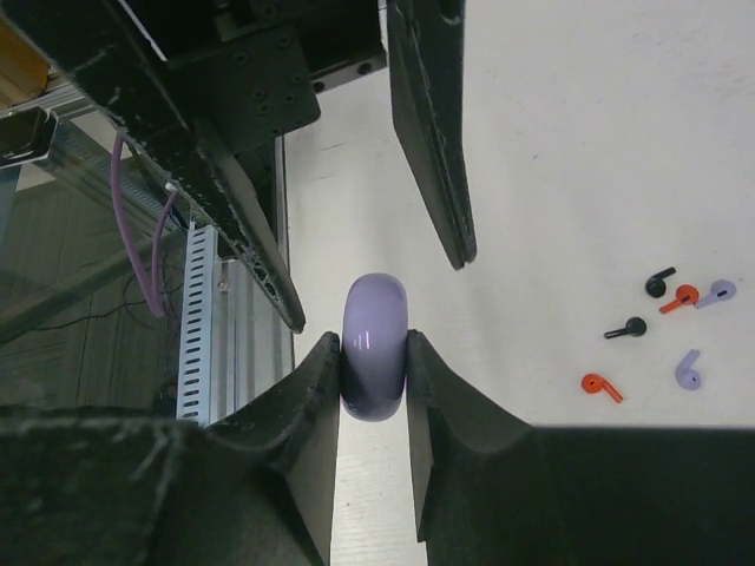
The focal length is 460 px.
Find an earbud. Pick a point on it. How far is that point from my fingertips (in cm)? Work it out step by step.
Where the fingertips would meet: at (374, 340), depth ≈ 14.9 cm
Earbud: at (688, 377), depth ≈ 34.7 cm
Forward = object depth − fingertip depth = 34.7 − 14.9 = 19.8 cm
Right of the fingertips ≈ 23.8 cm
Down from the fingertips ≈ 5.2 cm
Straight-line distance = √(forward² + right² + down²) = √(19.8² + 23.8² + 5.2²) = 31.4 cm
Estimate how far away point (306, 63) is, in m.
0.159
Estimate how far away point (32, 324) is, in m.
0.630
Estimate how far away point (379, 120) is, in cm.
53.3
